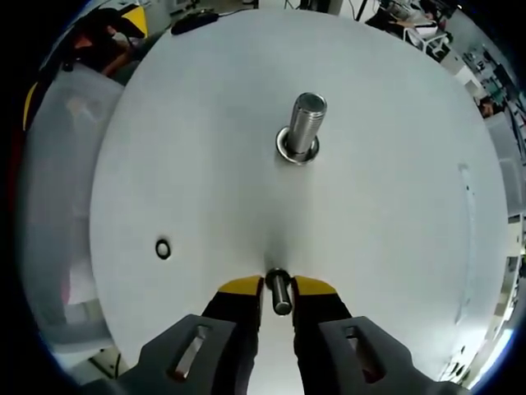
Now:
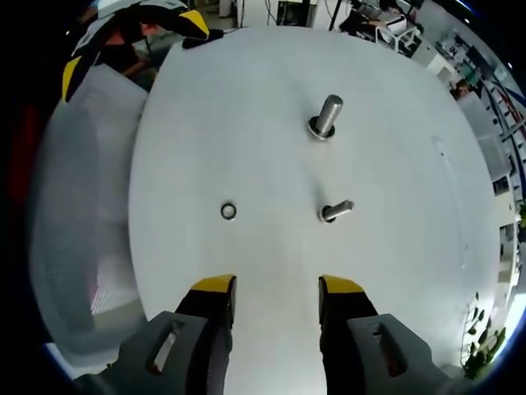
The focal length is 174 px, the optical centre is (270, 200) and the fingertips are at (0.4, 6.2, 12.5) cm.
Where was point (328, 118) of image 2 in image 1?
[303, 133]
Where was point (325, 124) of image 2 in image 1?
[301, 142]
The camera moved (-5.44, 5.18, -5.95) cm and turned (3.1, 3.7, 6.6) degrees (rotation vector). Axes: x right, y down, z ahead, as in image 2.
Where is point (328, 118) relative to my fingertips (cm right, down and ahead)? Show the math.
Same point in image 1: (303, 133)
Lens distortion: too large to triangulate
Estimated depth ~ 17.1 cm
Right of the camera ~ 6.4 cm
Down from the camera ~ -9.2 cm
From the fingertips = (right, down, depth) - fingertips = (6.4, -9.2, 17.1) - (0.4, 6.2, 12.5) = (6.0, -15.4, 4.6) cm
Between the fingers? no
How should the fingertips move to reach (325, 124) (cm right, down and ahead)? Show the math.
Same point in image 1: (301, 142)
Lens distortion: too large to triangulate
Estimated depth ~ 18.3 cm
Right of the camera ~ 6.5 cm
Down from the camera ~ -8.9 cm
From the fingertips = (right, down, depth) - fingertips = (6.5, -8.9, 18.3) - (0.4, 6.2, 12.5) = (6.1, -15.1, 5.8) cm
Between the fingers? no
